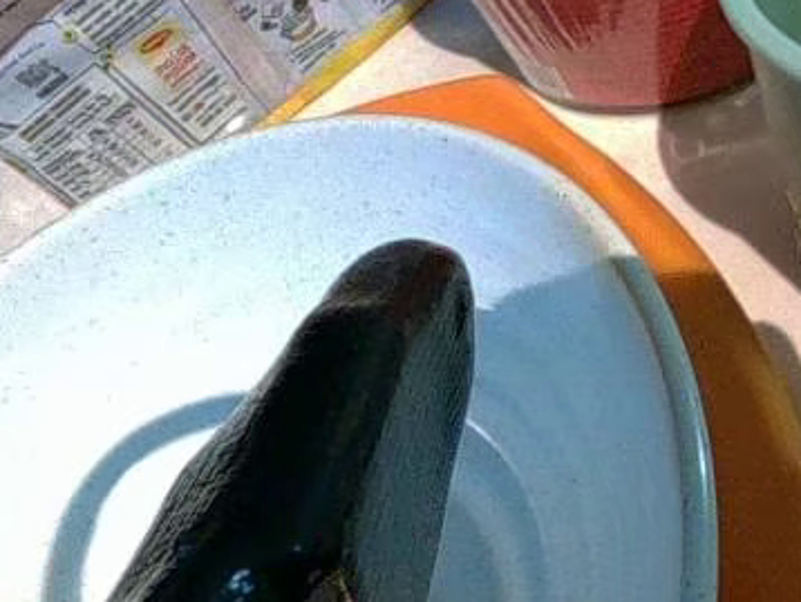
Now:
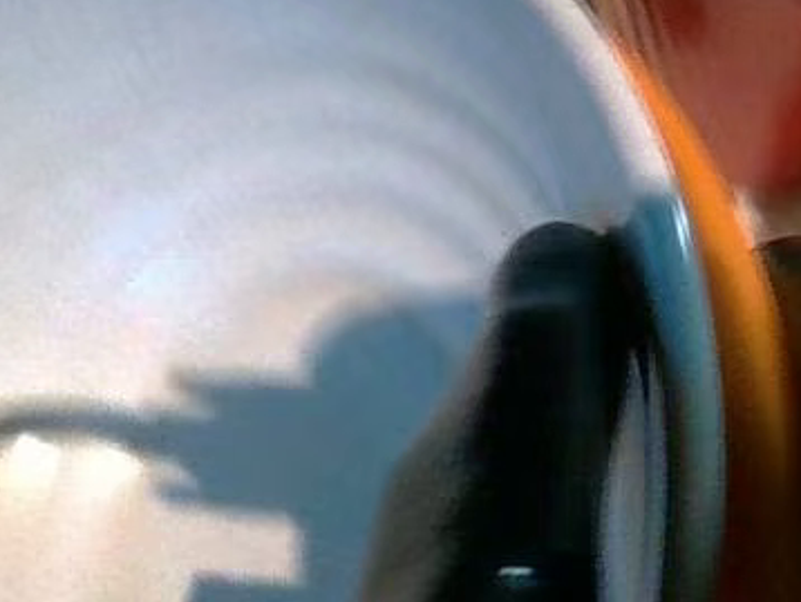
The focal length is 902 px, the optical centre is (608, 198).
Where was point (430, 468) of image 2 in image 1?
on the gripper
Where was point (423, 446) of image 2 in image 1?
on the gripper
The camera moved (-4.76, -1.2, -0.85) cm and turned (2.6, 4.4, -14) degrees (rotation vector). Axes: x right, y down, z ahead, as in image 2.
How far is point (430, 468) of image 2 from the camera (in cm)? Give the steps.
Same point in image 1: it moves with the camera, so can't triangulate
Depth by eye ≈ 6.6 cm
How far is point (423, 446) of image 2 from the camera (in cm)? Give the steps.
Same point in image 1: it moves with the camera, so can't triangulate
Depth by eye ≈ 6.9 cm
